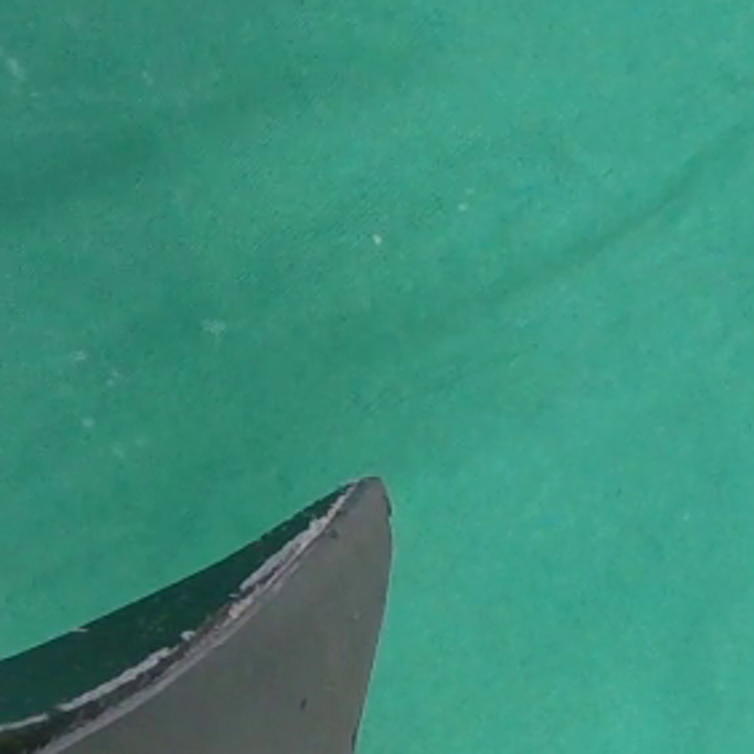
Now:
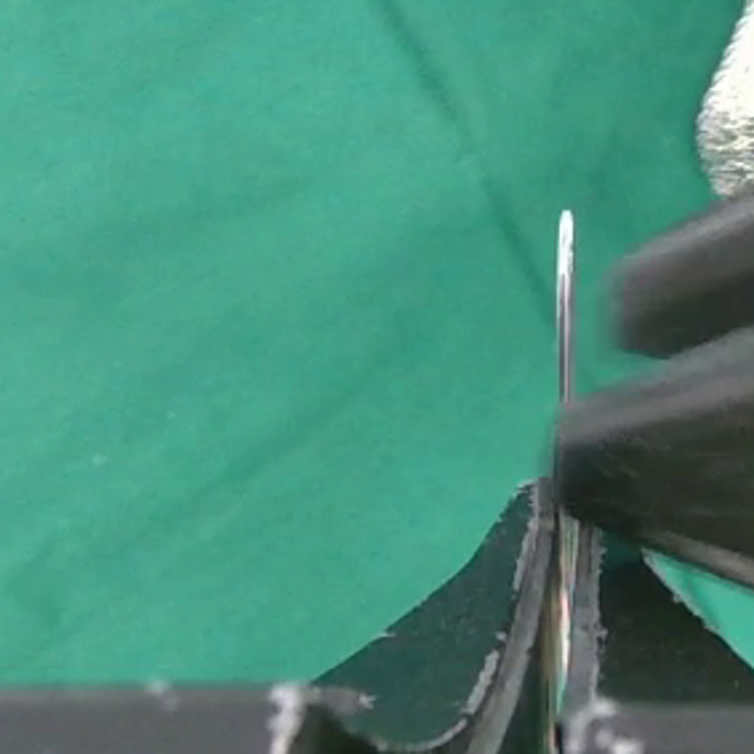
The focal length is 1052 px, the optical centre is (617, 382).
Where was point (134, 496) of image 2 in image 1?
[400, 287]
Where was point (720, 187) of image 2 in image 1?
out of view
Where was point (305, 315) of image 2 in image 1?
[612, 131]
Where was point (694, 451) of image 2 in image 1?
moved
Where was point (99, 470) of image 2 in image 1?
[377, 247]
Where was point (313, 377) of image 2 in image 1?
[598, 201]
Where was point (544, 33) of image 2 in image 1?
out of view
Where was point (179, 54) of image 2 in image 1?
out of view
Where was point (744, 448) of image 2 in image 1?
moved
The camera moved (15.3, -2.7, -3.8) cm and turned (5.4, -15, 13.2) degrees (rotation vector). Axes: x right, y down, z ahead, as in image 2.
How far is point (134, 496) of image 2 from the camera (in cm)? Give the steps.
In image 1: (400, 287)
Lens distortion: small
Without the rotation = (400, 287) rotated by (-5.4, 15, -13.2) degrees = (672, 407)
Shift in x = 672 - 134 = 538 px
Pixels from centre = 672 - 617 = 55 px
Depth = (focal length · move right - pixels from centre · move ahead) / shift = (1052 · 15.3 - 55 · (-3.8)) / 538 = (16095.6 - (-209)) / 538 = 16304.6 / 538 = 30.3 cm
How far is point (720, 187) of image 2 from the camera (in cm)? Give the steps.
In image 1: out of view, so can't triangulate
Depth by eye ≈ 36.6 cm
